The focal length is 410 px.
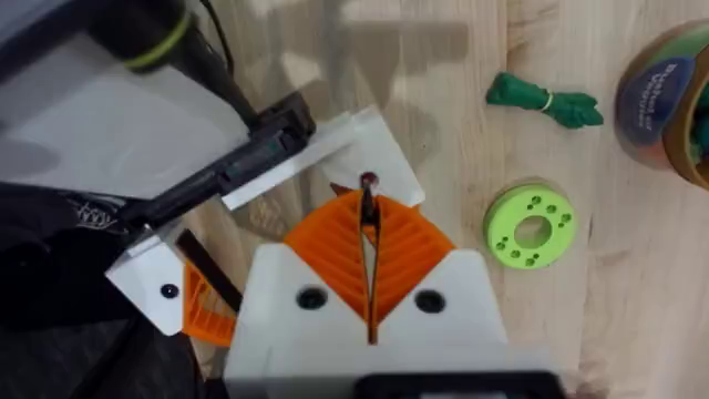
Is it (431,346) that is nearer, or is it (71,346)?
(431,346)

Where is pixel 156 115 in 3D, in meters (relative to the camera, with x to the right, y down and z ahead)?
(-0.068, -0.026, 0.136)

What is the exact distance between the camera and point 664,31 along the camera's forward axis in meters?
0.359

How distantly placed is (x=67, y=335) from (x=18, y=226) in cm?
85.5

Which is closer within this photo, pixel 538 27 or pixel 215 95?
pixel 215 95

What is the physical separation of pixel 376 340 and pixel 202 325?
0.514 ft

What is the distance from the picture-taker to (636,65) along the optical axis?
36.4 cm

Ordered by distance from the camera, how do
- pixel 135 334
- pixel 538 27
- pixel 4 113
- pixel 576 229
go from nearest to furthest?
pixel 4 113 → pixel 135 334 → pixel 538 27 → pixel 576 229

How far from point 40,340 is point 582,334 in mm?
1873

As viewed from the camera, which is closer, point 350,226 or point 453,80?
point 350,226

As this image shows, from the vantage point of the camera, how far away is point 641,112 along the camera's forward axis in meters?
0.337

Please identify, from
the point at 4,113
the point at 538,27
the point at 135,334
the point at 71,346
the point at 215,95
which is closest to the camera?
the point at 4,113

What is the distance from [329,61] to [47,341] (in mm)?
1805

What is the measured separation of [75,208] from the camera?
105.8 cm

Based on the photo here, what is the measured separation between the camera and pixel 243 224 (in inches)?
15.97

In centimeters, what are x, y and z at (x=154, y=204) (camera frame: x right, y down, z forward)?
(-9.6, 0.5, 19.0)

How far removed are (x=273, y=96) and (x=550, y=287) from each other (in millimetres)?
358

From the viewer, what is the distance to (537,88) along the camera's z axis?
35.5 centimetres

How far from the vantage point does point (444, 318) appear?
0.130m

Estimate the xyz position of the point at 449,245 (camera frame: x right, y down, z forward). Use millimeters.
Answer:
(37, 21, 165)

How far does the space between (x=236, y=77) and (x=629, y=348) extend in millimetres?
538

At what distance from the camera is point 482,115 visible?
1.249 feet

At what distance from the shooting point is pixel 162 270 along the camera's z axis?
21.9 centimetres
